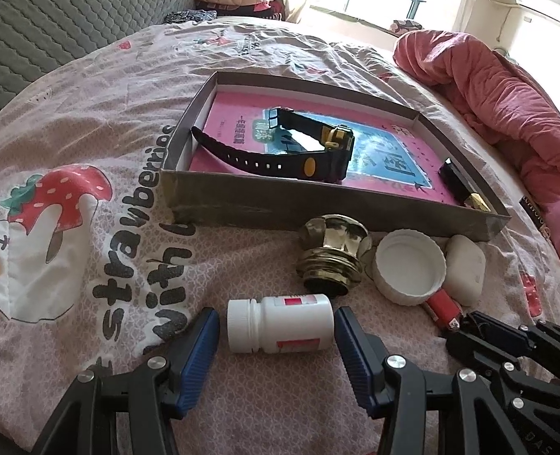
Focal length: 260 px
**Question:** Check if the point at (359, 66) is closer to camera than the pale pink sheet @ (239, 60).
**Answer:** No.

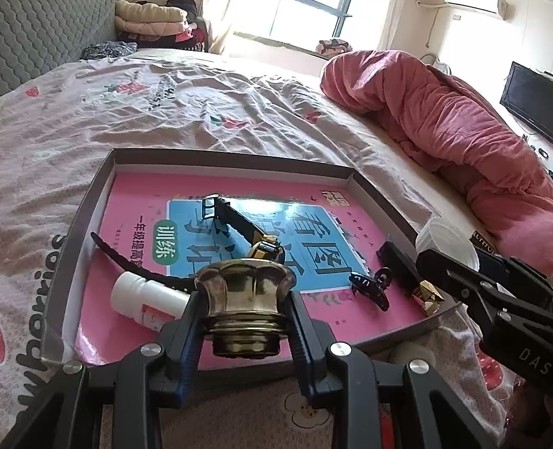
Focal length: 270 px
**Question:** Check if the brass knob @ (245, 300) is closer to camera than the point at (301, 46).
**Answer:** Yes.

